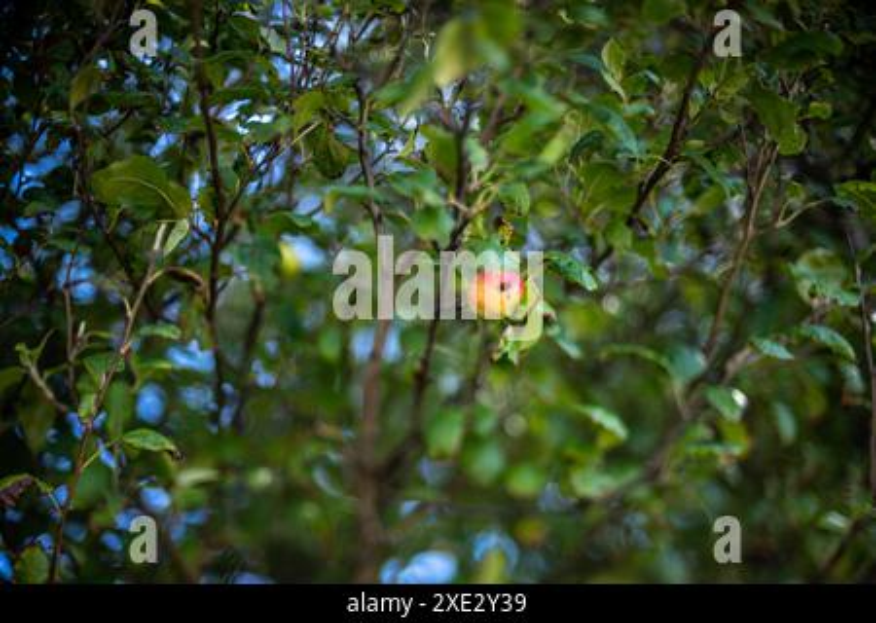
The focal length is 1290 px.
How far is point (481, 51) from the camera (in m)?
0.890
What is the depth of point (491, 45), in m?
0.892
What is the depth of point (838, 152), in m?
1.453
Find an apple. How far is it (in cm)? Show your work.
Pixel: (495, 293)
Edge pixels: (468, 302), (524, 283)
Span in pixels = √((524 − 468)² + (302 − 283)²) = 59 px
Physical span ≈ 4.9 cm
Distance from the camera = focal length × physical span / span in pixels = 1290 × 4.9 / 59 = 107.1 cm
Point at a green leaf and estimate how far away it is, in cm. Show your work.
Pixel: (141, 187)
Edge pixels: (94, 174), (189, 203)
Span in pixels = √((189 − 94)² + (203 − 174)²) = 99 px
Physical span ≈ 8.8 cm
Distance from the camera = focal length × physical span / span in pixels = 1290 × 8.8 / 99 = 114.7 cm
